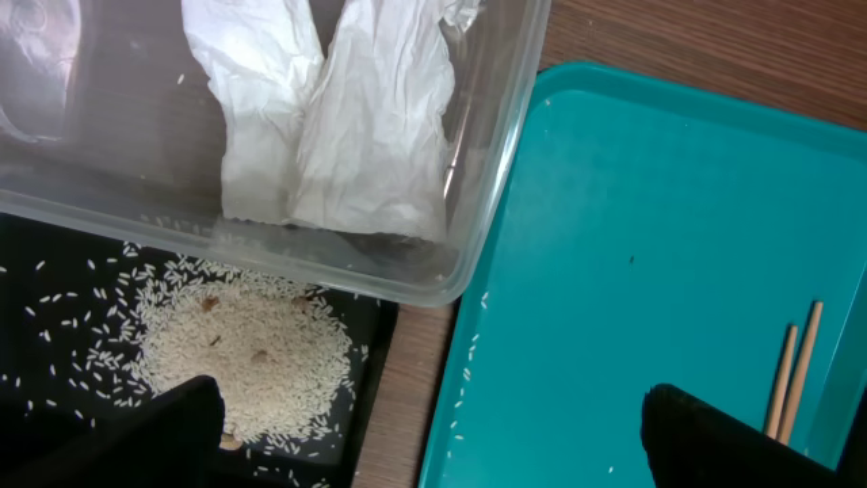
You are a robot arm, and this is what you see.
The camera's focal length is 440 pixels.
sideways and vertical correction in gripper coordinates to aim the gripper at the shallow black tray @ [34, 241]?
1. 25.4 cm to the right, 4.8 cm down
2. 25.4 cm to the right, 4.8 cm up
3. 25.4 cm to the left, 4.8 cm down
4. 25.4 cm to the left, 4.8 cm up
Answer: 3
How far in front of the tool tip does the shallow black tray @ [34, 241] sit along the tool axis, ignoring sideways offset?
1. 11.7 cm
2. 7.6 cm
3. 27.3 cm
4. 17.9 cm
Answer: 4
